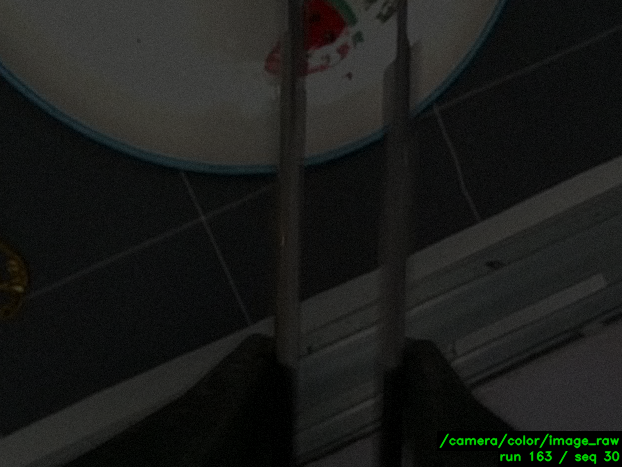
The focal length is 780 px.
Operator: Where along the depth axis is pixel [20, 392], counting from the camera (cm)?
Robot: 28.7
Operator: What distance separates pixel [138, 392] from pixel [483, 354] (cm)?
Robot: 13.9
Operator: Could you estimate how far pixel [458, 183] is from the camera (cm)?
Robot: 30.4
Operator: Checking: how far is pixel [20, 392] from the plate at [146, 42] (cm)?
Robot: 13.2
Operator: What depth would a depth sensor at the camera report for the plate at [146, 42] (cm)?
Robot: 27.1
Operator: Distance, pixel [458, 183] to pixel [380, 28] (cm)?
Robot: 6.6
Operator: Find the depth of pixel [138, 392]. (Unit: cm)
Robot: 29.6
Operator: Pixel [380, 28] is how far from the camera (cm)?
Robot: 28.4
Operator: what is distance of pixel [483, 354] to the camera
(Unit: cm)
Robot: 31.8
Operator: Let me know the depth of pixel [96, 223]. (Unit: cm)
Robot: 28.3
